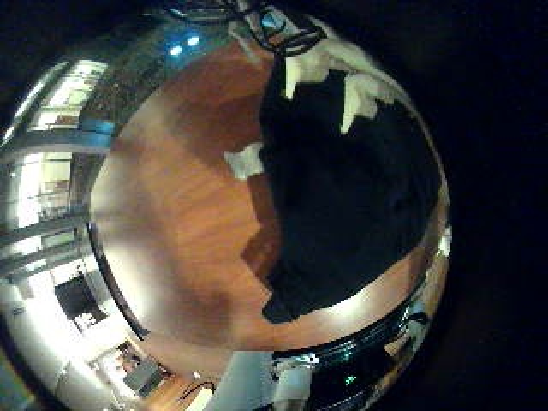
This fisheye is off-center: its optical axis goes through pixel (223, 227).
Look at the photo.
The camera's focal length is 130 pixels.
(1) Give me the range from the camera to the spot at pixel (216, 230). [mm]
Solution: About 175 mm
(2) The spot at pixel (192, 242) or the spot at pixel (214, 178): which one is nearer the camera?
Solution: The spot at pixel (214, 178)
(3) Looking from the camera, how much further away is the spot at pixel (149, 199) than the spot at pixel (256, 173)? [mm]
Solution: About 76 mm
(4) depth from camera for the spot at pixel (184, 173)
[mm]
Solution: About 178 mm
